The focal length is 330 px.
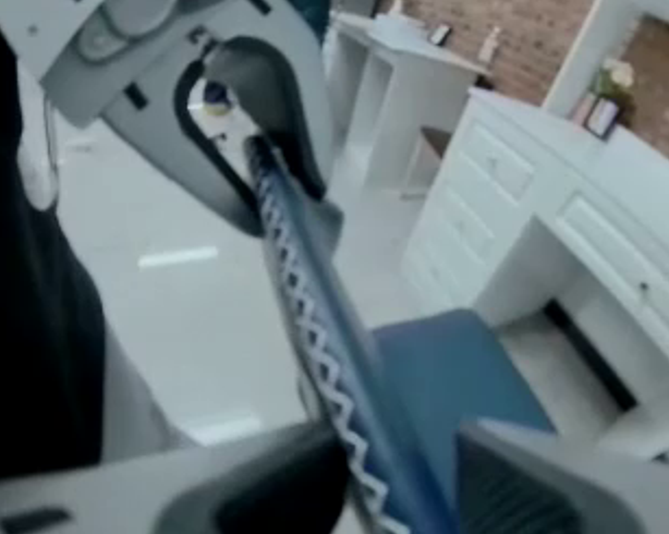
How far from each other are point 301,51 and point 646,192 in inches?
36.67

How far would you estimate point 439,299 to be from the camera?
1.114 m

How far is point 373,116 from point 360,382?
6.032ft

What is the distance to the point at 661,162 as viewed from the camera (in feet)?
2.396

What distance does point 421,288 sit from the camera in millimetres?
1201

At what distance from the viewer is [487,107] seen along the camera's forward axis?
79.5 centimetres

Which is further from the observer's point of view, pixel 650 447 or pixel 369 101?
pixel 369 101

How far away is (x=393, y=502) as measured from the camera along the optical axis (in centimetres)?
7.8

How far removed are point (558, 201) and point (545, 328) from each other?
841mm

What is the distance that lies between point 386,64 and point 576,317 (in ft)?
5.028

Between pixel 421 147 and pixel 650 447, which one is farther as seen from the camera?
pixel 421 147

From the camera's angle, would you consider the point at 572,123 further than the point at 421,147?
No

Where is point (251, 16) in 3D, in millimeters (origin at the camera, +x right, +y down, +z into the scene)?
(-42, -113, 130)

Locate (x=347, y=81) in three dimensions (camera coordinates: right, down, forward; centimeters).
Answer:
(5.3, -123.1, 201.2)

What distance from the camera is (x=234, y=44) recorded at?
5.37 inches

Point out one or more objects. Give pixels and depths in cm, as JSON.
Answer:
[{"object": "desk", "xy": [628, 258], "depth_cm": 49.0}]

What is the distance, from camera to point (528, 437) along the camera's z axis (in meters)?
0.072

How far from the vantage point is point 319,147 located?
0.174m
